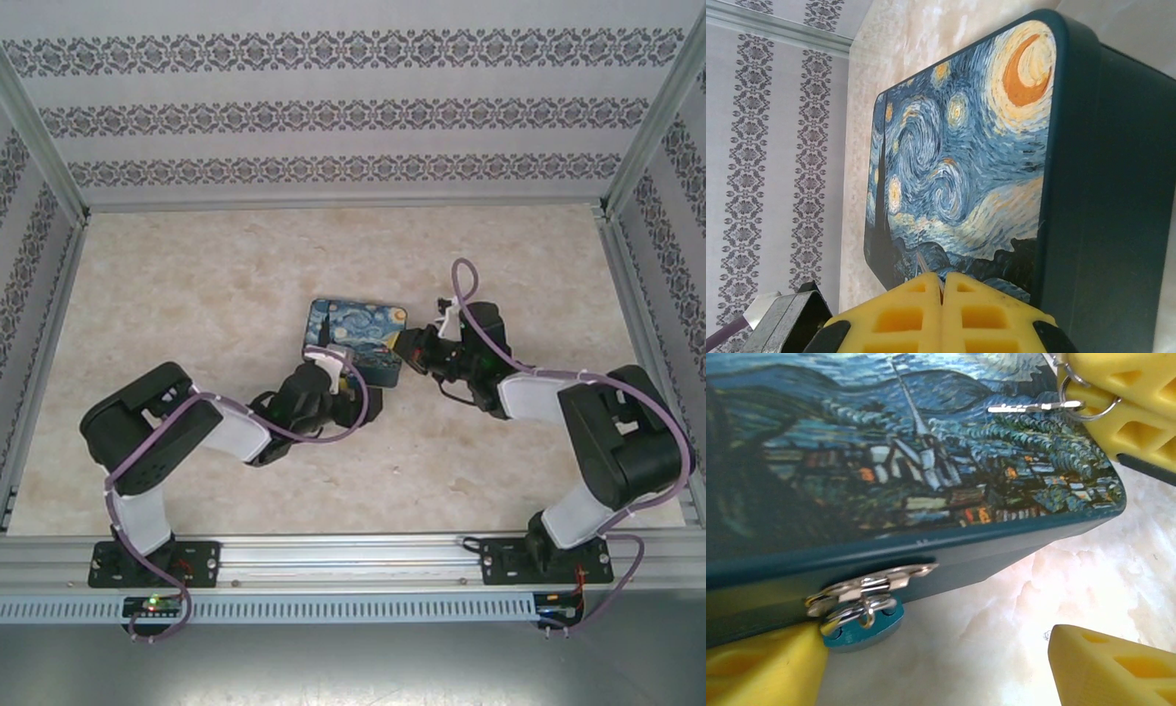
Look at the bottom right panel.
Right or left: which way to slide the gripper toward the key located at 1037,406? Right
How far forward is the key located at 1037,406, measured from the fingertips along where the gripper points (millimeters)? ~25 millimeters
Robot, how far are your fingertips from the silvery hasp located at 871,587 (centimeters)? ~4.0 centimeters
